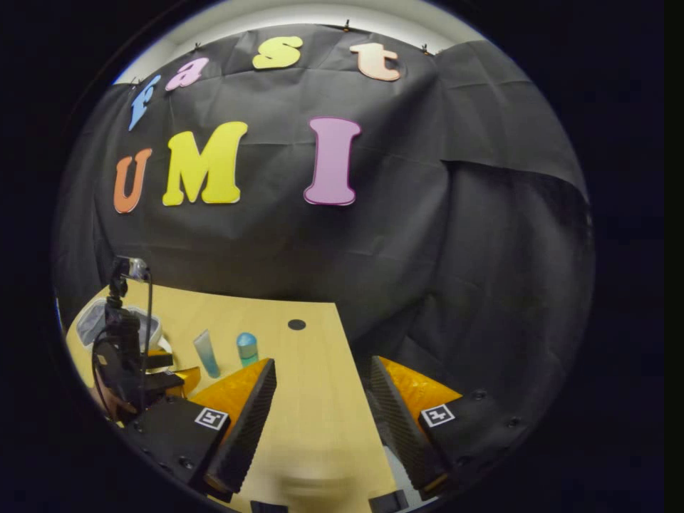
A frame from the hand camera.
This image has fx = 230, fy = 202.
Is point <382, 114> more in the foreground than the tube at pixel <206, 353>?
Answer:
no
What is the distance between the camera and point <267, 211>? No need to be exact.
Answer:
approximately 0.74 m
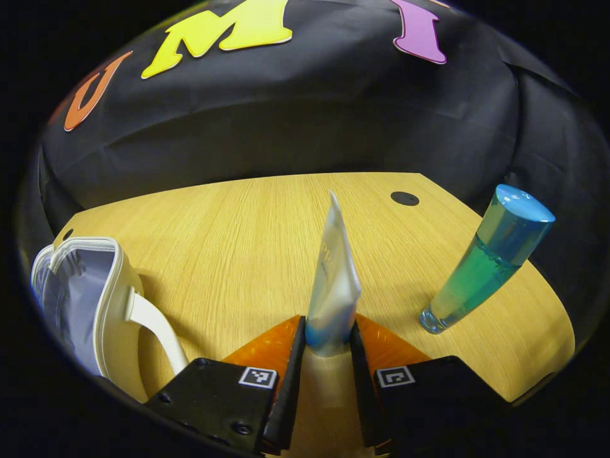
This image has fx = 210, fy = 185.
Is point <278, 264> more in the foreground than the blue-green bottle at pixel <485, 257>?
Answer:
no
What is the distance between the camera and the wooden table at pixel <232, 235>? No need to be exact.
Answer:
approximately 0.24 m
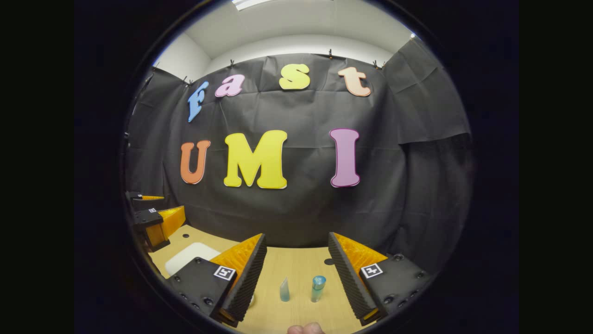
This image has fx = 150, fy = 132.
Is the round-capped bottle at pixel <318, 288> more in the foreground than point <390, 119>?
Answer:
yes
What is the distance between the camera and point <318, 168>? No need to be exact.
Answer:
approximately 0.75 m
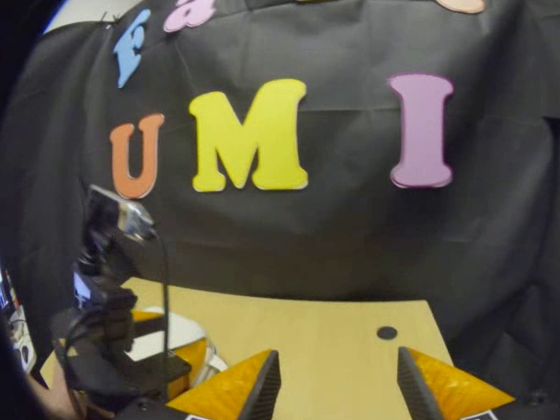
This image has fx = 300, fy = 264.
Is point <379, 371> more in the foreground than the booth wall at pixel <319, 247>?
Answer:
yes
What is the distance between the camera and point <204, 290>? No need to be exact.
Answer:
approximately 0.99 m
